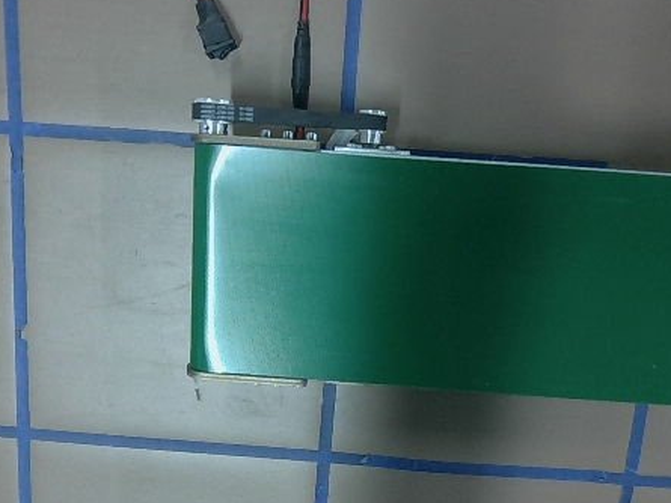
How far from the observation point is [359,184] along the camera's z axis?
441 mm

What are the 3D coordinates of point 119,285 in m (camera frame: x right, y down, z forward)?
(-0.163, 0.026, 0.529)

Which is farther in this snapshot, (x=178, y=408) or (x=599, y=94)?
(x=178, y=408)

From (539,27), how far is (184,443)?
40.6 cm

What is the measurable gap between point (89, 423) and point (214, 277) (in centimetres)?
19.3

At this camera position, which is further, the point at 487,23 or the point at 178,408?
the point at 178,408

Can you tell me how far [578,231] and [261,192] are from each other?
0.658 feet

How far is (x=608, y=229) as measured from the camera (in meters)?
0.441

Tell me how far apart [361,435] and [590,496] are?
0.188m

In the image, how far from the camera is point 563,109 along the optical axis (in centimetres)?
49.9

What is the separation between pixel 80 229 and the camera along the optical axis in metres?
0.522

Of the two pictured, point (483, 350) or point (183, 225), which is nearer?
point (483, 350)

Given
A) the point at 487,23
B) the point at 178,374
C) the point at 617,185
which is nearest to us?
the point at 617,185

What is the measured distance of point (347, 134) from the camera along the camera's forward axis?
470mm

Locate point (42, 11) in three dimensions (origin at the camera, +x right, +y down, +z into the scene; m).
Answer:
(-0.204, -0.168, 0.498)

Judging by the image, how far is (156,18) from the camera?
496 mm

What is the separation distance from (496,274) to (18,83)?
1.183 feet

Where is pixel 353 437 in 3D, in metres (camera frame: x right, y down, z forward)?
(0.014, 0.147, 0.543)

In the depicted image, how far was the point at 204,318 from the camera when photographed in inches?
17.96

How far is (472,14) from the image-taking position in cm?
49.1

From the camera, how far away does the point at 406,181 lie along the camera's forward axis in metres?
0.440

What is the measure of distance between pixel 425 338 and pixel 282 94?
199 millimetres

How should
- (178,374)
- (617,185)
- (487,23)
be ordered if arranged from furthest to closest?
(178,374) > (487,23) > (617,185)
